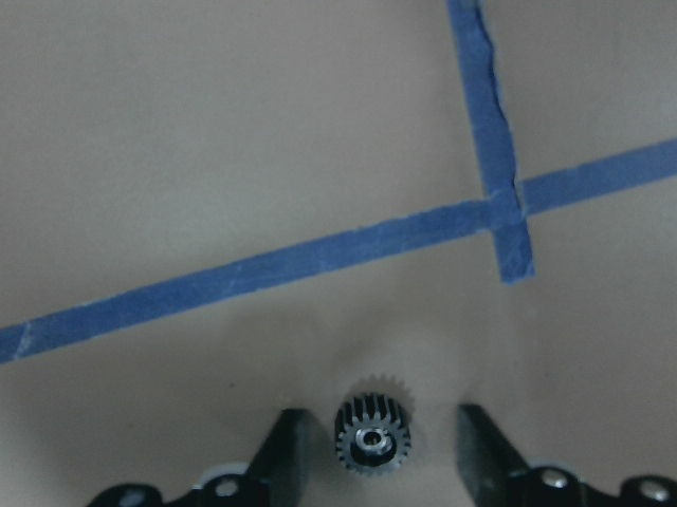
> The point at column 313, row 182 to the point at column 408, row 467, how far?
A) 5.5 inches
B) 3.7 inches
B
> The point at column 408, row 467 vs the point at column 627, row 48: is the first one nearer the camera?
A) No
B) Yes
A
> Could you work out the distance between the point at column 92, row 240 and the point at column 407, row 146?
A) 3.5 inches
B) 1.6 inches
A
